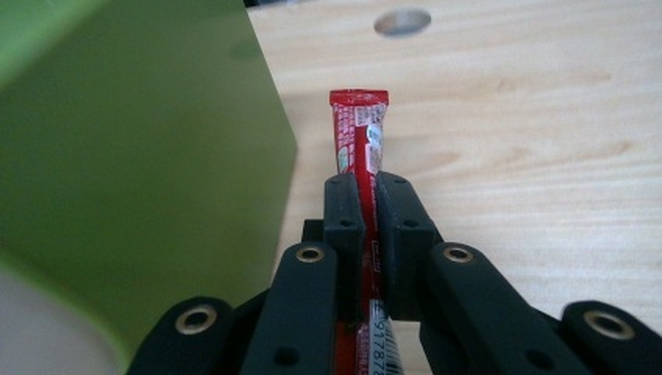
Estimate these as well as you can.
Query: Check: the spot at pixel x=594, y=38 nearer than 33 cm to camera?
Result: Yes
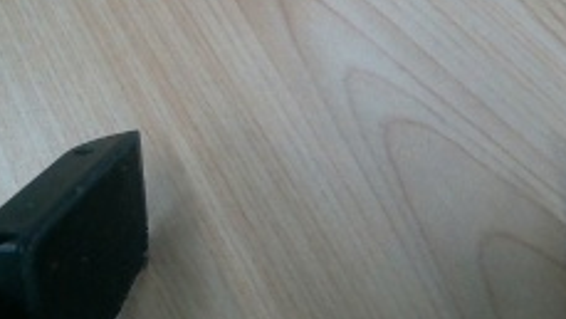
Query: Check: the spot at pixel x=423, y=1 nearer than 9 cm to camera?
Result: No
